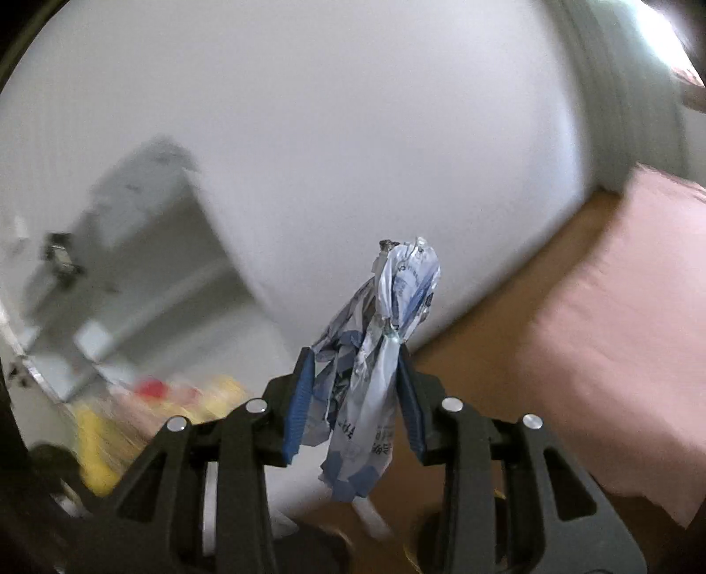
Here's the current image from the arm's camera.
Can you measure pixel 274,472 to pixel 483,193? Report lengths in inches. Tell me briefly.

Pixel 483,193 lies at a distance from pixel 274,472 of about 45.8 inches.

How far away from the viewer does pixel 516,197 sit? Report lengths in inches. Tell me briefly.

Seen from the camera, pixel 516,197 lies at a depth of 43.8 inches.

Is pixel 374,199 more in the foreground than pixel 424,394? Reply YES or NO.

NO.

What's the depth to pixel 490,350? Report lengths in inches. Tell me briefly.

The camera is separated from pixel 490,350 by 39.8 inches.

